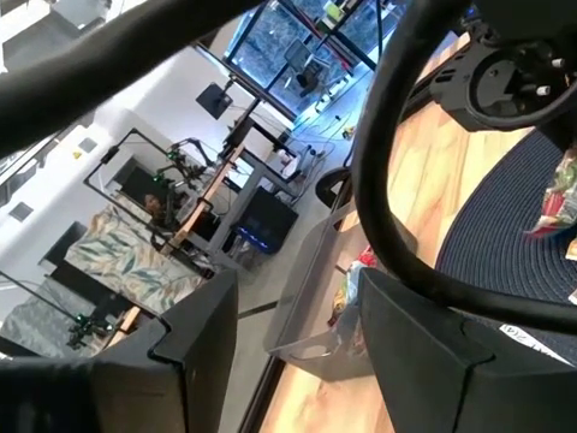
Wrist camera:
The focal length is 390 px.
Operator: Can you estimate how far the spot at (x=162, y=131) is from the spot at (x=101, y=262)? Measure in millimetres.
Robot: My estimate is 1521 millimetres.
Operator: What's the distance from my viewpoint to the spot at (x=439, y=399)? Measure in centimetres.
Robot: Somewhere near 6.8 centimetres.
